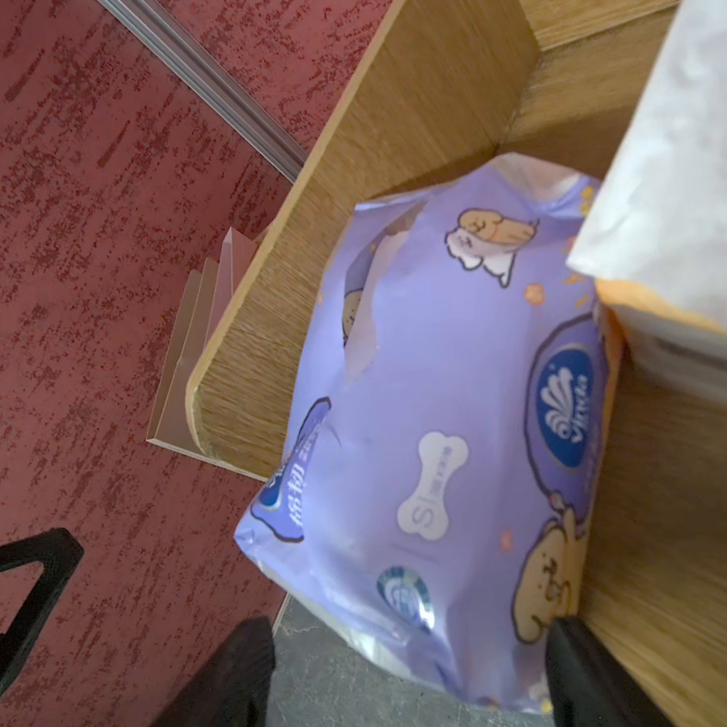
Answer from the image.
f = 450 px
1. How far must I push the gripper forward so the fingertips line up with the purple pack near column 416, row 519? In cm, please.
1.2cm.
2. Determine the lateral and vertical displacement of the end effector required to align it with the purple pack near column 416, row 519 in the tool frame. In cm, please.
Right 0.2cm, up 2.2cm.
